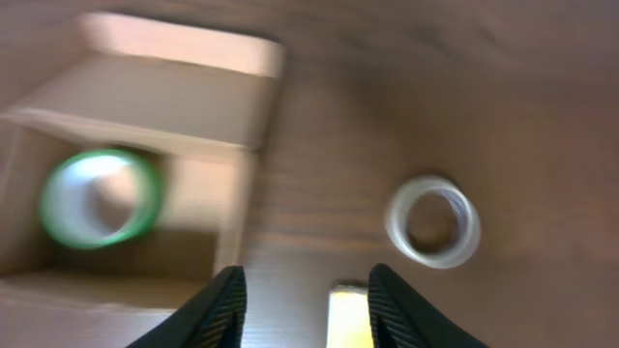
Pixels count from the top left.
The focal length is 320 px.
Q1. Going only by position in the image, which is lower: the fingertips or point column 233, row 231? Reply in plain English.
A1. The fingertips are lower in the image.

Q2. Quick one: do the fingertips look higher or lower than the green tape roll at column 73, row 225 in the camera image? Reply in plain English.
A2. In the camera image, the fingertips appear lower than the green tape roll at column 73, row 225.

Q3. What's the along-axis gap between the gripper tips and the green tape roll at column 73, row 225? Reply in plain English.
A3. Along the tool axis, the green tape roll at column 73, row 225 sits beyond the tool tip by 172 millimeters.

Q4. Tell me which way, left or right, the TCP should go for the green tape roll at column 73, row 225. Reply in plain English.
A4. Relative to my fingers, the green tape roll at column 73, row 225 is on my left.

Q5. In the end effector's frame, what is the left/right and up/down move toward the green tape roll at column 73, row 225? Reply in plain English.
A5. The in-plane displacement from the gripper axis to the green tape roll at column 73, row 225 amounts to 221 millimeters to the left and 96 millimeters down.

